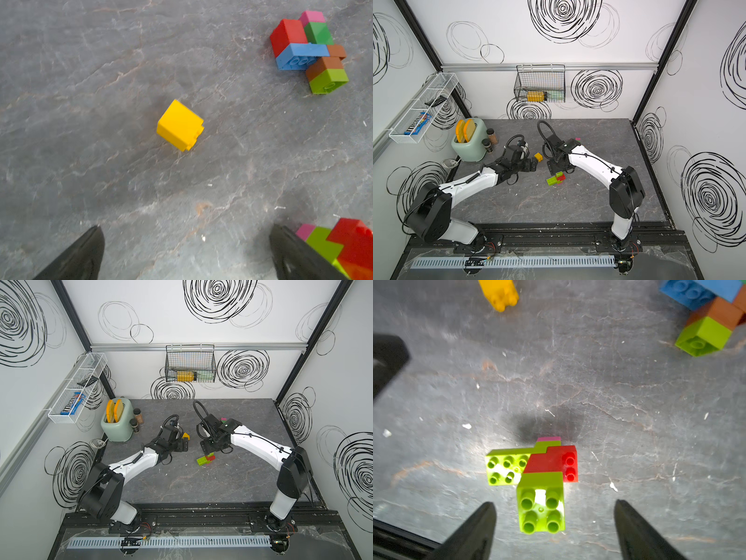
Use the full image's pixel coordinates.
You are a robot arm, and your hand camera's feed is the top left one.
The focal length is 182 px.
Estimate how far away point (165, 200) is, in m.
0.20
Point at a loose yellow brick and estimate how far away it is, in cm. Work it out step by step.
Location: (179, 124)
Edges: (163, 114), (197, 139)
Apparent size = √((197 - 163)² + (139 - 114)²) = 42 px
Real size ≈ 4.2 cm
Depth = focal length × real size / apparent size = 182 × 4.2 / 42 = 18.2 cm
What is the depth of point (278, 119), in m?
0.26
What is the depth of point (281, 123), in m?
0.25
